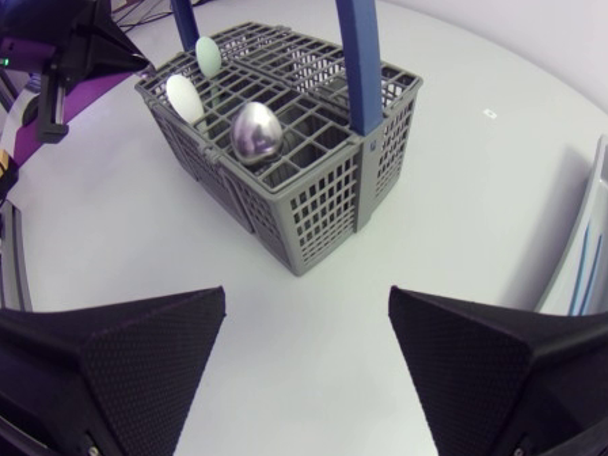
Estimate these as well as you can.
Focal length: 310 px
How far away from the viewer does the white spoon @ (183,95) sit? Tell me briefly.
That's 0.178 metres.
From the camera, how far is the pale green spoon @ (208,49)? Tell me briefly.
Estimated at 0.208 metres.
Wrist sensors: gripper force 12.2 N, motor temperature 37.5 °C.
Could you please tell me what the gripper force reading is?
12.2 N
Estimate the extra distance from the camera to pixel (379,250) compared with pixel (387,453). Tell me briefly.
Around 0.086 metres deeper.
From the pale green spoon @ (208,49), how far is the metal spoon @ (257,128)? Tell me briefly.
About 0.119 metres apart.
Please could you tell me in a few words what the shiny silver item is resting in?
The gray basket
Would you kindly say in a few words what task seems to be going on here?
Sorting spoons in a cutlery basket
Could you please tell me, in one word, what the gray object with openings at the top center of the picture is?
Basket
